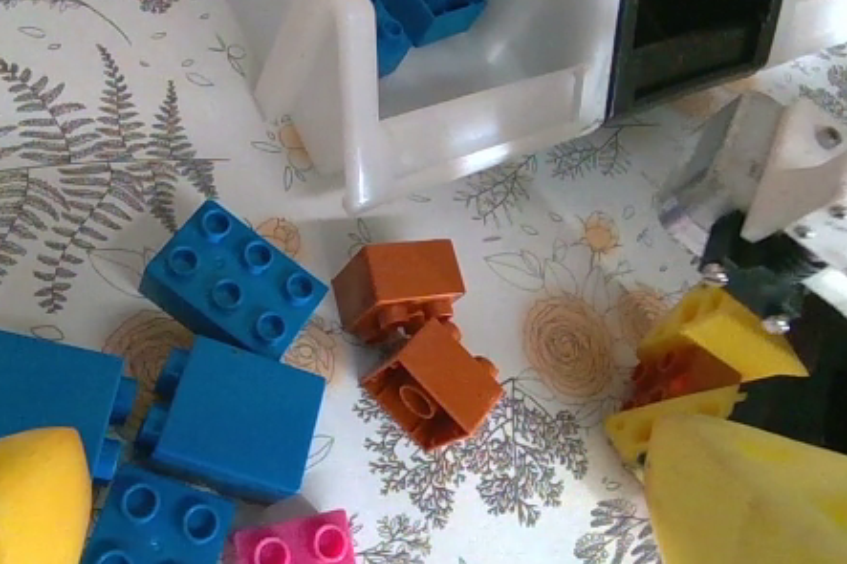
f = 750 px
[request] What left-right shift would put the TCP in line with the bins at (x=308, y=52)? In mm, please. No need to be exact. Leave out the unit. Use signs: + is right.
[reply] -16
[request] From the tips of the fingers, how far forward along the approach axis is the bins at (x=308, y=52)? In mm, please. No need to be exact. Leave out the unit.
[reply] 161
